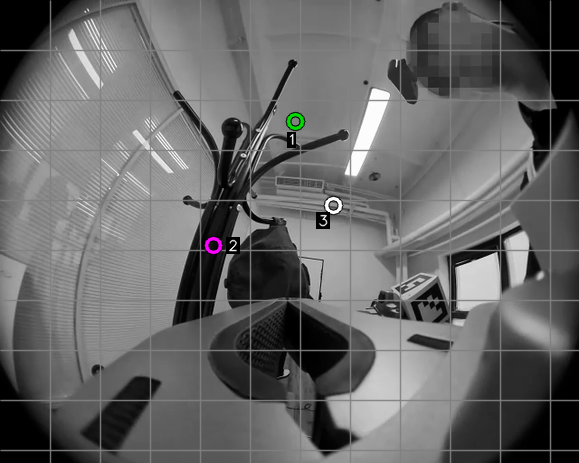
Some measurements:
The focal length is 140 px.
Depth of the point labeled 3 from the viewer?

around 8.1 ft

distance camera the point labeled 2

around 0.6 ft

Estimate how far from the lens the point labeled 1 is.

around 5.6 ft

